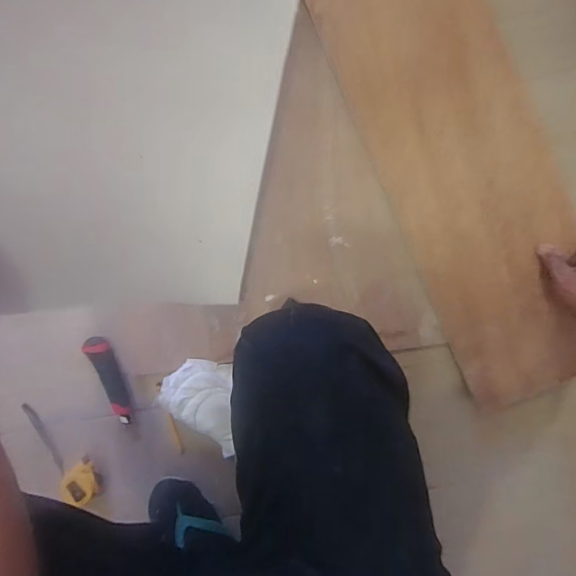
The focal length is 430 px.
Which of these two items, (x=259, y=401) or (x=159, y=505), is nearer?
(x=259, y=401)

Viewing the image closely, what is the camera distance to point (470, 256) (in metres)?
0.676

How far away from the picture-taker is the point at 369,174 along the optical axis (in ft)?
2.188

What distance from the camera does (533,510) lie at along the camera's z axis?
27.82 inches

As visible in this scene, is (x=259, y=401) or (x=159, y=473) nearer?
(x=259, y=401)

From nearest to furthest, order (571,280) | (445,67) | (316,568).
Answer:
(316,568)
(571,280)
(445,67)

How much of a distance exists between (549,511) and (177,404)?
0.578 metres

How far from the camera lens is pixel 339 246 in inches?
27.12

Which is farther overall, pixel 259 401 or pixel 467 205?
pixel 467 205

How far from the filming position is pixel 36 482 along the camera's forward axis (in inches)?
27.29

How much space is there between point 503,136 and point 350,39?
26.9 centimetres

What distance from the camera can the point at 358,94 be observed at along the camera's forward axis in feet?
2.160

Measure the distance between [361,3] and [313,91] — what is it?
149 mm

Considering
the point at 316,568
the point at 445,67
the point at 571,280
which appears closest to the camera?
the point at 316,568

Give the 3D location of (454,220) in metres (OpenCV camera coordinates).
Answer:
(0.243, -0.103, 0.667)

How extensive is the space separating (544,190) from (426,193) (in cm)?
16.9

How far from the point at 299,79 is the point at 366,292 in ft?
1.135

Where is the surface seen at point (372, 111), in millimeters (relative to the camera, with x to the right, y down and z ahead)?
(126, -271, 658)

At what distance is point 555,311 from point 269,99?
516 millimetres

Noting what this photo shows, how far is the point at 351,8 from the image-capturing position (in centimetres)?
64.9

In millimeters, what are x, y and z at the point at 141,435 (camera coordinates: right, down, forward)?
(-249, 247, 715)

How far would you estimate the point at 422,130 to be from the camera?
65.5 cm

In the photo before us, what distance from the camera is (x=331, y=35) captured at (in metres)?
0.649
